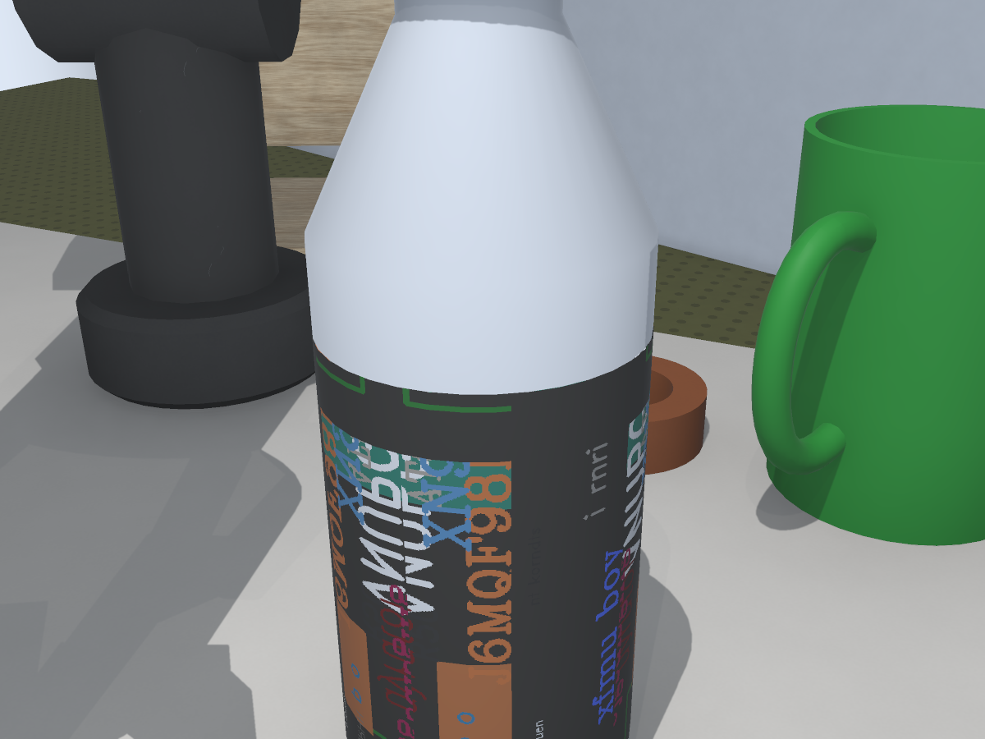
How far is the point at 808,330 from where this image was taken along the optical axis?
0.991 ft

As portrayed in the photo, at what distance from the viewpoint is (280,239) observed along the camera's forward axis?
1.578 metres

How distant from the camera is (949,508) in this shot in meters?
0.297

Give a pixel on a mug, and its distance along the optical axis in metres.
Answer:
(881,328), 0.282 metres

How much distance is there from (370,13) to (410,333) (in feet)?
5.697

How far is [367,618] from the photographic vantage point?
0.612ft

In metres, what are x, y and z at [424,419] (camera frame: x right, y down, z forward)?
(-0.010, 0.008, 0.162)

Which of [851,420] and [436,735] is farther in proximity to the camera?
[851,420]

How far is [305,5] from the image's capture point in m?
1.773

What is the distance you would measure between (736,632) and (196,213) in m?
0.230

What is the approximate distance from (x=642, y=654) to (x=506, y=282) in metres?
0.141

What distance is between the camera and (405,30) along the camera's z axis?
0.517ft

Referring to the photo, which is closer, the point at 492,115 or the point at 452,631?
the point at 492,115

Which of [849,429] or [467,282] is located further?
[849,429]

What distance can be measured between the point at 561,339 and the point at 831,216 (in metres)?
0.138

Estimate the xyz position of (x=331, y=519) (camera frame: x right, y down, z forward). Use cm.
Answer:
(-2.9, 2.7, 19.0)

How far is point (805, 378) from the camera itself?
307mm

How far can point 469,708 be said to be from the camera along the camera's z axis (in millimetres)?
184
